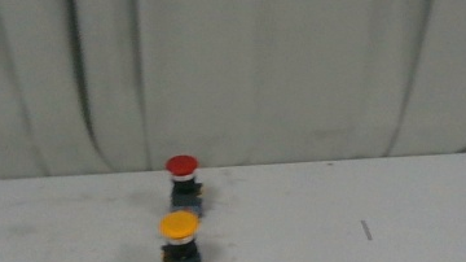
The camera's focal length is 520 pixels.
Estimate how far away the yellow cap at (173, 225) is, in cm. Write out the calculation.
Actual size ≈ 3.6 cm
Endpoints: (159, 225), (197, 225)
Size in the image = 197 - 159 = 38 px
Depth = focal length × actual size / size in the image = 520 × 3.6 / 38 = 49.3 cm
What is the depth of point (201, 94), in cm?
64.3
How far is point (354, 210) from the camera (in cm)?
62.9
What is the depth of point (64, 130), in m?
0.66
